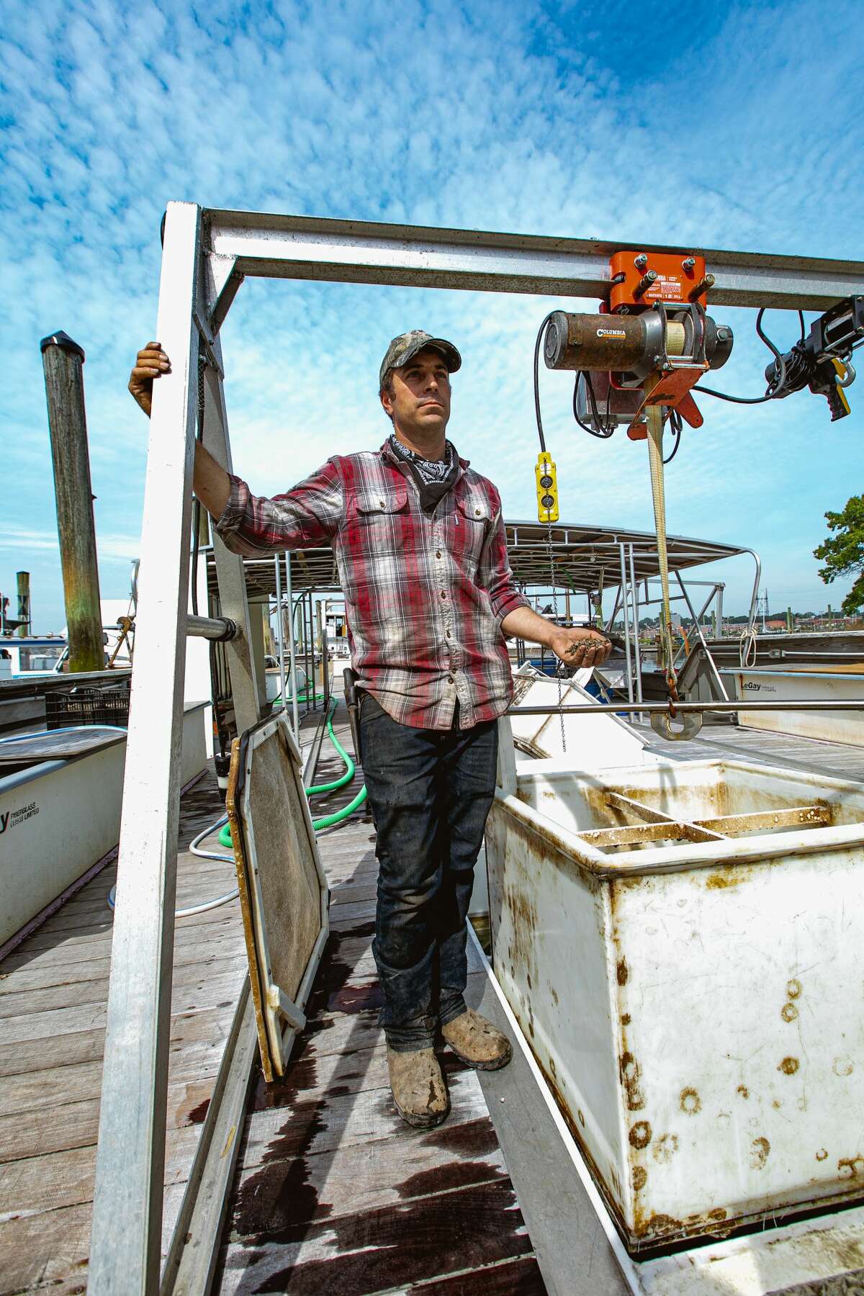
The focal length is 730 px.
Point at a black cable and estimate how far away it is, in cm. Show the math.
Pixel: (538, 380)
Opposite edges: (543, 453), (549, 311)
Size in pixels = √((549 - 543)² + (453 - 311)²) = 142 px
Real size ≈ 31.9 cm
Depth = focal length · real size / size in pixels = 730 · 31.9 / 142 = 164.0 cm
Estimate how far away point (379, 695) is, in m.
1.371
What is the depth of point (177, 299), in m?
1.156
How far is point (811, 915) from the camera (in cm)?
111.0
